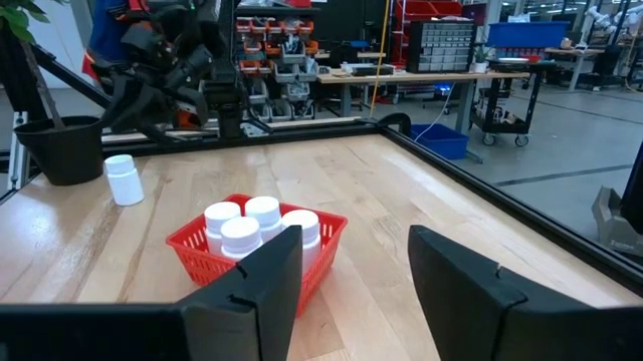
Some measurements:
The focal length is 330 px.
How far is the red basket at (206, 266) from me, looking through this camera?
11.9 in.

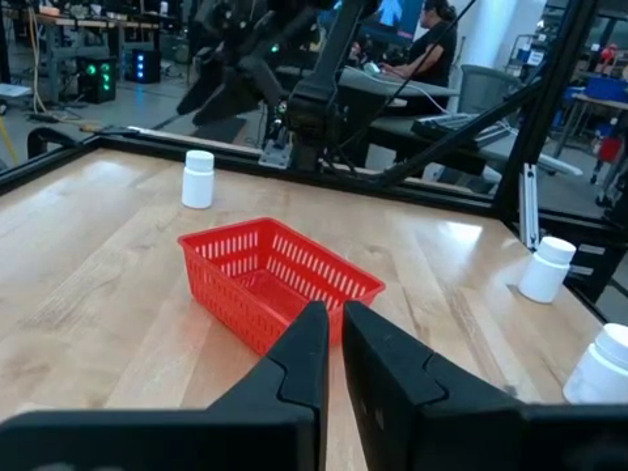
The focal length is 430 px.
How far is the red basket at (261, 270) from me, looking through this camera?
17.6 in.

